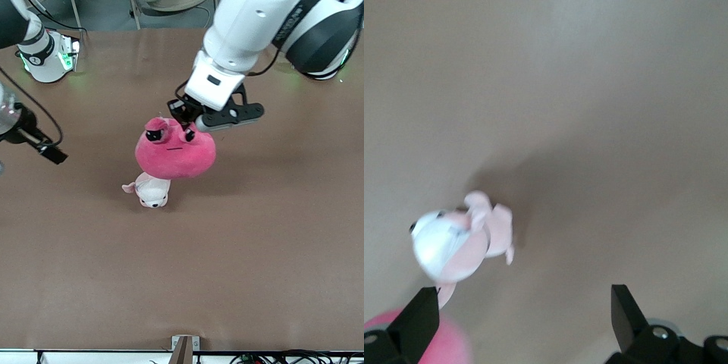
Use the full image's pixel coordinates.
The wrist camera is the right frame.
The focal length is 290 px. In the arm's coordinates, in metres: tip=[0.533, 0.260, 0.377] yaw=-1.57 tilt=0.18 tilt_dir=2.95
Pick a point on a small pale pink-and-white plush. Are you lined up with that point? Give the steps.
Small pale pink-and-white plush: pixel (459, 239)
Where the gripper would land: (542, 154)
Gap right in the picture ≈ -0.113 m
Gap up in the picture ≈ -0.086 m
Picture right, in the arm's axes = (cos(yaw), sin(yaw)) = (cos(-1.57), sin(-1.57)) = (0.001, -1.000)
Picture up, in the arm's axes = (-sin(yaw), cos(yaw)) = (1.000, 0.001)
Move = gap right × picture right + gap up × picture up = -0.113 × (0.001, -1.000) + (-0.086) × (1.000, 0.001) = (-0.086, 0.113) m
Target = tip + move = (0.533, 0.260) + (-0.086, 0.113) = (0.447, 0.373) m
Length of the move = √((-0.086)² + 0.113²) = 0.142 m
Lined up (within 0.02 m)? 0.142 ≥ 0.02, so no
